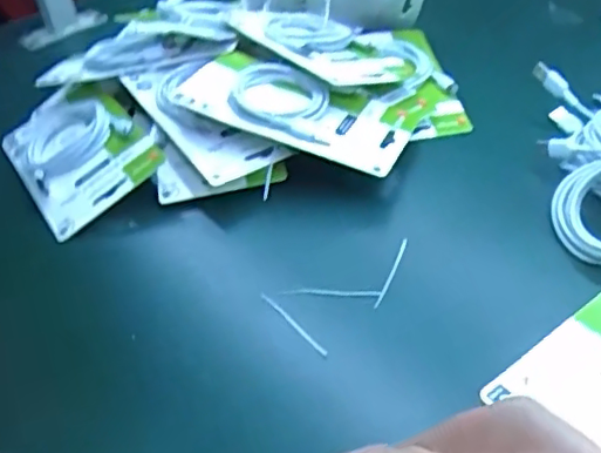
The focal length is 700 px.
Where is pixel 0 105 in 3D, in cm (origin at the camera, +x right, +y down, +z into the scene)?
(-37.2, -15.1, 88.4)

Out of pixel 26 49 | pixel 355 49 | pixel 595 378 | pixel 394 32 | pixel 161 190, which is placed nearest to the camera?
pixel 595 378

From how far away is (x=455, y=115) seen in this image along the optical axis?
57.6 cm

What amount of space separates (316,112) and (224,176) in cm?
8.7

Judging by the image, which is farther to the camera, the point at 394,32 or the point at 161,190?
the point at 394,32

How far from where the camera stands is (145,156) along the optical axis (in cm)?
54.3

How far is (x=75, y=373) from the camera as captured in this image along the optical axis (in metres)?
0.727

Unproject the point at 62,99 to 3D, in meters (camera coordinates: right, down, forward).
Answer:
(-0.217, -0.116, 0.646)

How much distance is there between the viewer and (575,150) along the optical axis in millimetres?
487

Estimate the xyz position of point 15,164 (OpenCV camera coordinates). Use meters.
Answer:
(-0.247, -0.054, 0.618)

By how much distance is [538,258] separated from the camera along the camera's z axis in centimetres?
57.1

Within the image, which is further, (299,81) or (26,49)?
(26,49)

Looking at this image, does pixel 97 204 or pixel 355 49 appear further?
pixel 355 49

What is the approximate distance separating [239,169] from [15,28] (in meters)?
0.501

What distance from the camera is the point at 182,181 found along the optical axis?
1.787 feet

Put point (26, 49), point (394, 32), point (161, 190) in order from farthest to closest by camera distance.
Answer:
point (26, 49), point (394, 32), point (161, 190)

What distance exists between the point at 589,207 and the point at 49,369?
564 millimetres

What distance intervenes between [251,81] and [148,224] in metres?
0.139

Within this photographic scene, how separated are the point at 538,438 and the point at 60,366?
0.645 m

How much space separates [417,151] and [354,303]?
0.138 meters

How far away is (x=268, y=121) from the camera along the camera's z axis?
1.708 feet

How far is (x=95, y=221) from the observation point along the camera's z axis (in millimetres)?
531

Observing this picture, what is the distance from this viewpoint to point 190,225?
54.6 centimetres
